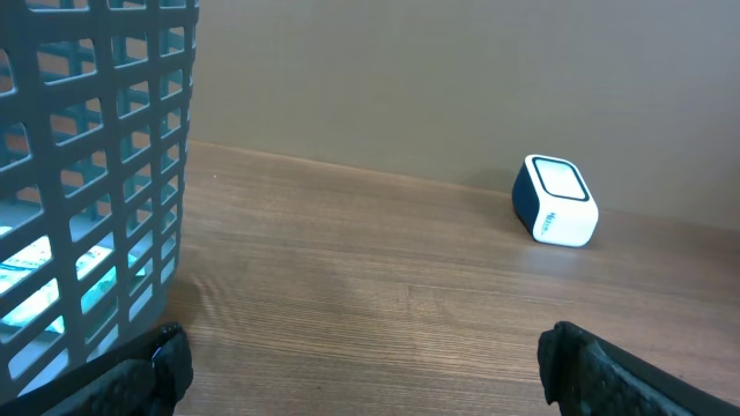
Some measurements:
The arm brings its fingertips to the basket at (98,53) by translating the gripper 4.2 inches left, 2.5 inches up and 3.4 inches forward.
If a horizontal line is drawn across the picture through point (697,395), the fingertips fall above it.
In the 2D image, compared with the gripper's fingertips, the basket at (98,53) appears higher.
